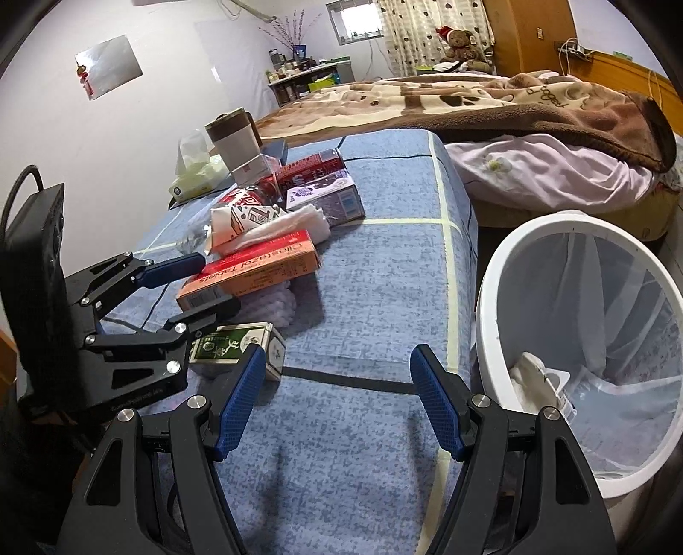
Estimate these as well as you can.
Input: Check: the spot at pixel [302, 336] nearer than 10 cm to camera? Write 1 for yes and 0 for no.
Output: 0
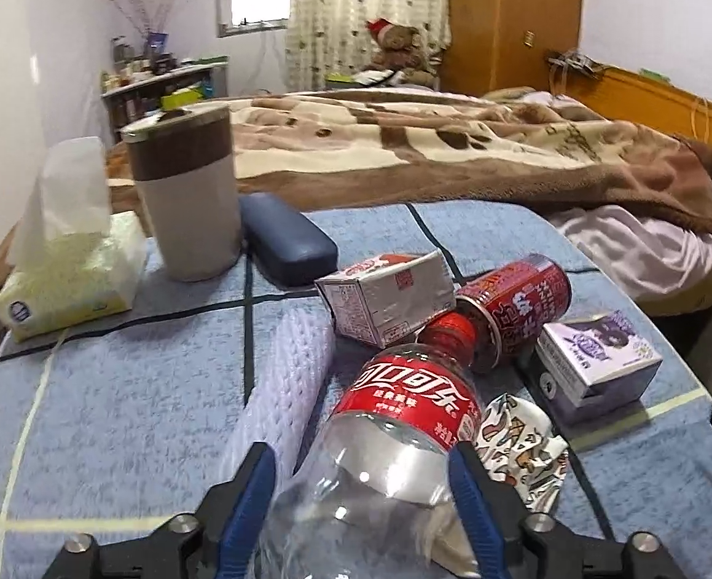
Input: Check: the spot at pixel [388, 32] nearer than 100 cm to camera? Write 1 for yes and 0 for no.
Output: 0
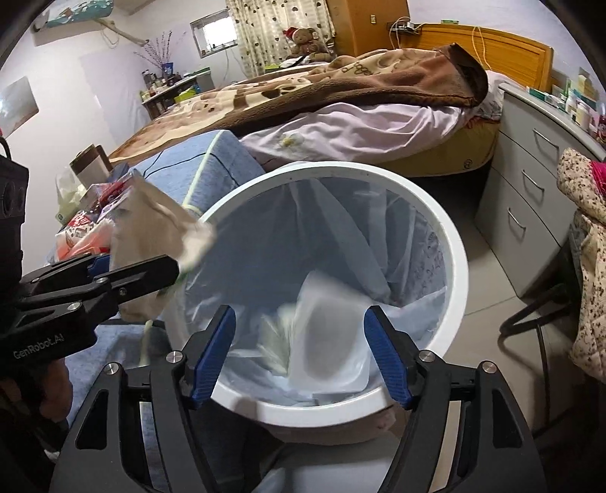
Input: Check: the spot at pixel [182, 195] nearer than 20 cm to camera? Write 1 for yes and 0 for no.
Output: 0
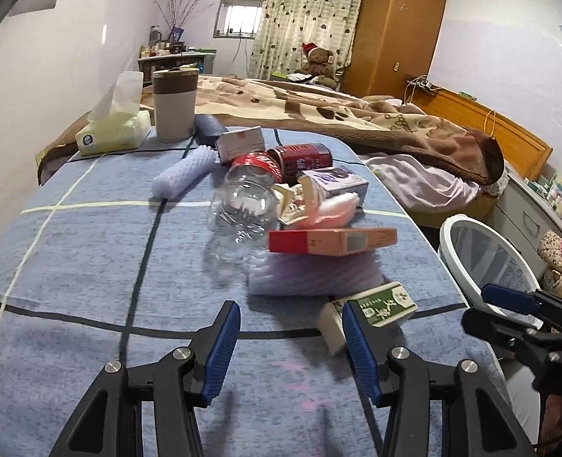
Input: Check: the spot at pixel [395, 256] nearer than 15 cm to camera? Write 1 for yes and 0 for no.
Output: 0
